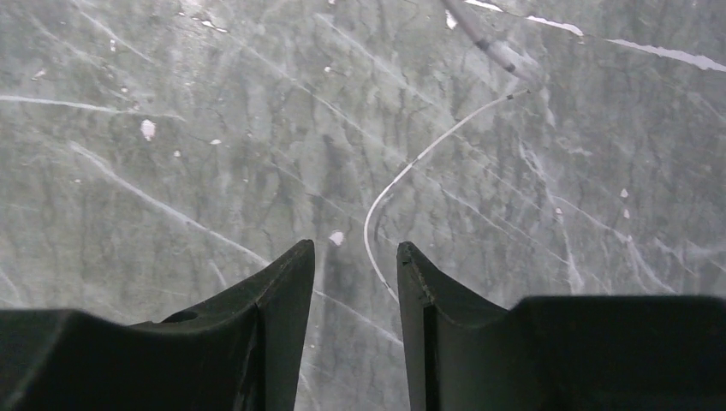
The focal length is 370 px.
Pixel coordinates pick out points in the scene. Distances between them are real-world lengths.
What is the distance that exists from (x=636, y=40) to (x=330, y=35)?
5.72 inches

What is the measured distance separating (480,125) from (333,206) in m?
0.08

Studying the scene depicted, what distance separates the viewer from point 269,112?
164 millimetres

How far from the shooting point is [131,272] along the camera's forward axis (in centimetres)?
16.8

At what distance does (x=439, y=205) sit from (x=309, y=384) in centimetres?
11.0

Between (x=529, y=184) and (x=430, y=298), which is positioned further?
(x=529, y=184)

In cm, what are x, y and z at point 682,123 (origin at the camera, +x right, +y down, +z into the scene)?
(15.6, -4.0, 18.4)

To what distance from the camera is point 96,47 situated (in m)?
0.15

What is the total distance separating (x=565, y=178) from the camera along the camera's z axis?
18.2 centimetres

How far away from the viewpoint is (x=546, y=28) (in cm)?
17.0

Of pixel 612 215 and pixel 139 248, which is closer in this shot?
pixel 139 248

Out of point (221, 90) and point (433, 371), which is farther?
point (221, 90)

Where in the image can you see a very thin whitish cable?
(401, 174)

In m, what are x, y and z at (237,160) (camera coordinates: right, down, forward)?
(-0.059, -0.019, 0.166)

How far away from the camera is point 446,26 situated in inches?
6.54

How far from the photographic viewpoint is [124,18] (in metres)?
0.15

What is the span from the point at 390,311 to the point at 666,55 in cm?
18.3

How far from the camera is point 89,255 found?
0.17 m
